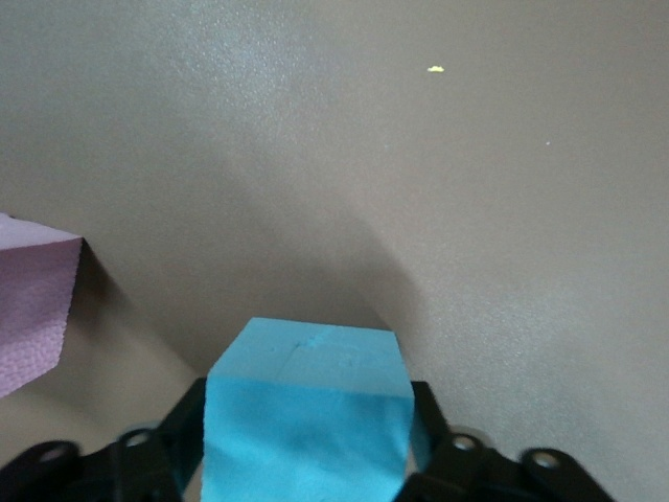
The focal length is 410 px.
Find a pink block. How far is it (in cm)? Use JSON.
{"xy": [38, 255], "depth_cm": 14.8}
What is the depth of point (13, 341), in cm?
14.7
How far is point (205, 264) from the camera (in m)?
0.173
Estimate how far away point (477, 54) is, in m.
0.160
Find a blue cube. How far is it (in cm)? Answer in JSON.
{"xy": [309, 405], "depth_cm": 11.6}
